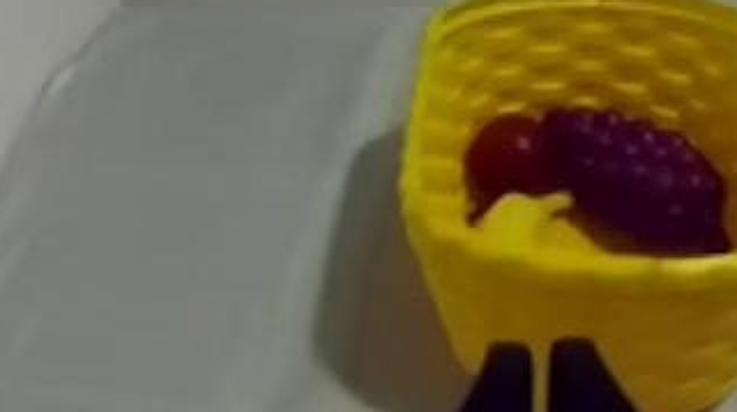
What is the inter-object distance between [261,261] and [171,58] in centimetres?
25.3

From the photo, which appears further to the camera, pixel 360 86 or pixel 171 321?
pixel 360 86

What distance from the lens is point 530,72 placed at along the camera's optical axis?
500 millimetres

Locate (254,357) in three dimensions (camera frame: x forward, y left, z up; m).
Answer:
(0.428, 0.056, -0.074)

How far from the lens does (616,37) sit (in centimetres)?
48.6

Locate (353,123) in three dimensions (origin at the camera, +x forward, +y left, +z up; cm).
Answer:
(57.3, 1.0, 5.3)

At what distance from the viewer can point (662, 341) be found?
1.043 ft

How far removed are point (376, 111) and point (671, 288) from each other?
314mm

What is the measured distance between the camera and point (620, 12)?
478mm

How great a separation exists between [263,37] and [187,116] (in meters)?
0.111

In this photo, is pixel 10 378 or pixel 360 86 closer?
pixel 10 378

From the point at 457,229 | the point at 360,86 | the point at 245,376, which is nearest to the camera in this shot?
the point at 457,229

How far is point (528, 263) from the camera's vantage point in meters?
0.305

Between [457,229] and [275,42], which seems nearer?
[457,229]

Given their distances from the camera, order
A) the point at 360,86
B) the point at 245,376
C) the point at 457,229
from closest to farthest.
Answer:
the point at 457,229
the point at 245,376
the point at 360,86

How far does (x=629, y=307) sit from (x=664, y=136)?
0.182m

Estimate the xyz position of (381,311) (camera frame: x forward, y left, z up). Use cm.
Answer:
(44.2, -0.6, -5.2)

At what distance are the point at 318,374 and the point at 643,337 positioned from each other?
0.531ft

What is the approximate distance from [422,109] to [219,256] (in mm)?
151

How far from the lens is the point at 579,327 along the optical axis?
317 millimetres

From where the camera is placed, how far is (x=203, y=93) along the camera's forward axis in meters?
0.624

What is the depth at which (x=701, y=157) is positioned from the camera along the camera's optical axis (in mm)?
453

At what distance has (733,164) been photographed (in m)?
0.441
